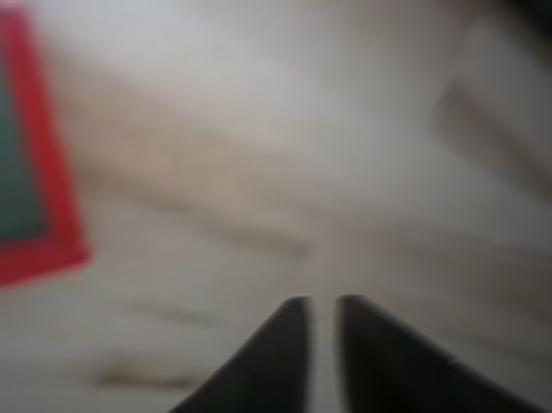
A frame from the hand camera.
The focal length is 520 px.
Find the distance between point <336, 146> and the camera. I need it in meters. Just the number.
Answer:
0.157
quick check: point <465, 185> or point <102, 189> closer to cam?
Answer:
point <102, 189>
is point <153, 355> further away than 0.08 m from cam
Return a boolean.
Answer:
true
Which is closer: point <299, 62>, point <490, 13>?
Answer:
point <299, 62>
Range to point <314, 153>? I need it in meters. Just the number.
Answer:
0.153
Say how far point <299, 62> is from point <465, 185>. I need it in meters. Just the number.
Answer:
0.081
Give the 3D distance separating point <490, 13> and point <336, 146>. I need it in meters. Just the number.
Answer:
0.074
